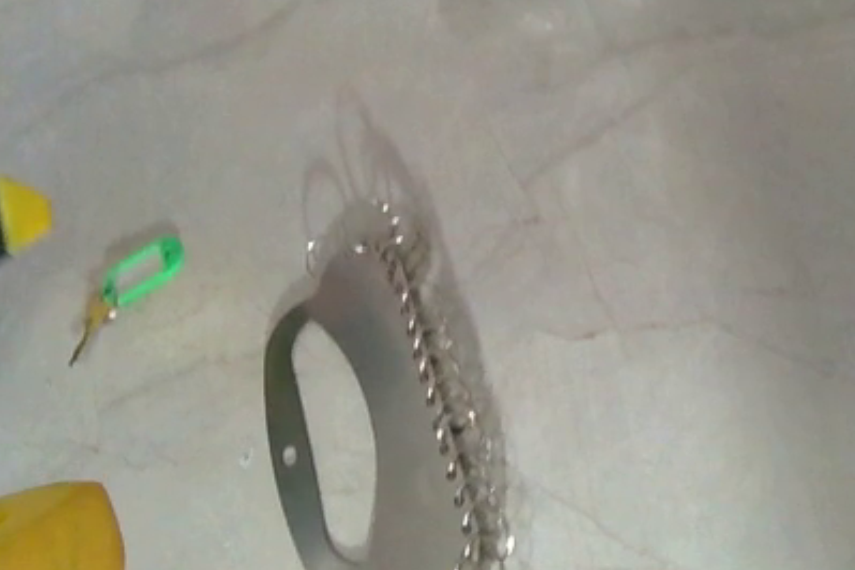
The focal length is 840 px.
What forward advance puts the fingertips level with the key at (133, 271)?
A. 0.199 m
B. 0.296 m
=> B. 0.296 m
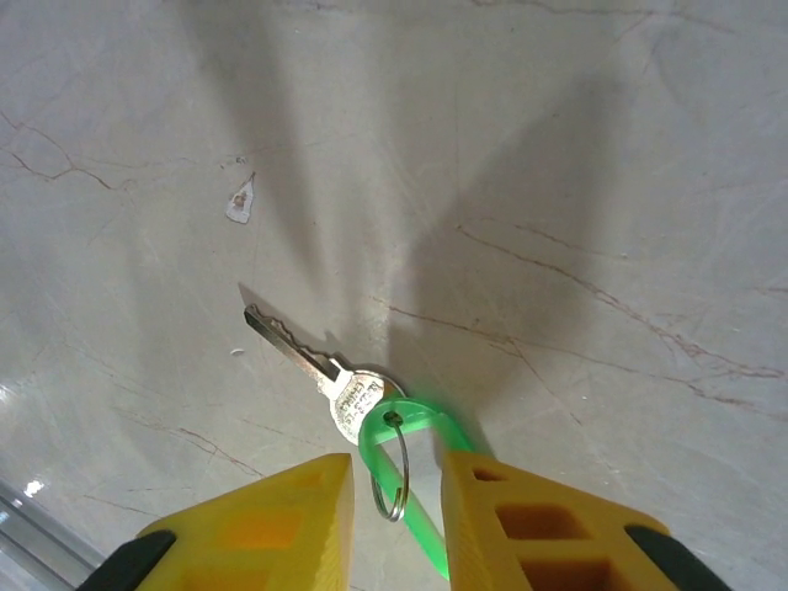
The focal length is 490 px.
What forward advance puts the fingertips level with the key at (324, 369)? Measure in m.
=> 0.017 m
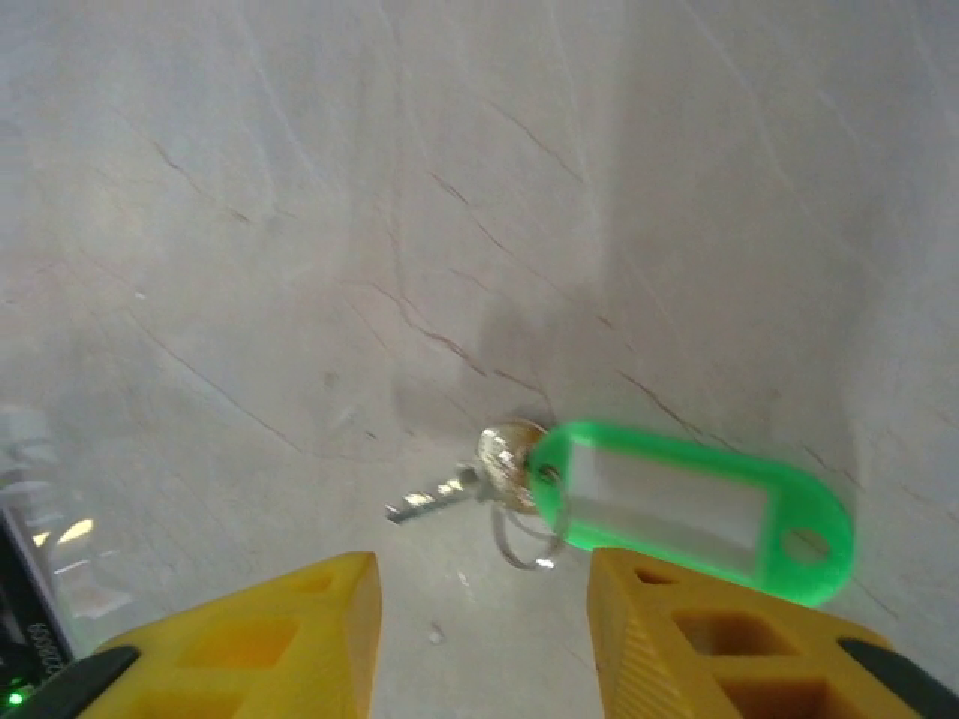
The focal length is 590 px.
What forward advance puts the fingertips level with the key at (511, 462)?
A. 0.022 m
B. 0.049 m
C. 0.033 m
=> A. 0.022 m
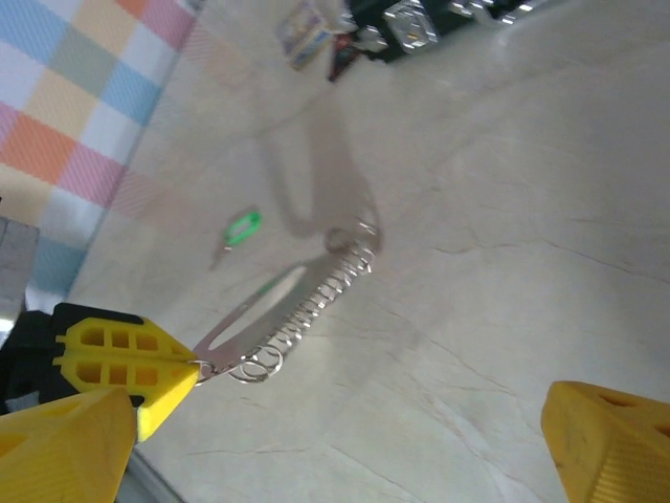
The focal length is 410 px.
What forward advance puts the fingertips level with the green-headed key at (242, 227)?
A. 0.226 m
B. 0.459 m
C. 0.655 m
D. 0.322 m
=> D. 0.322 m
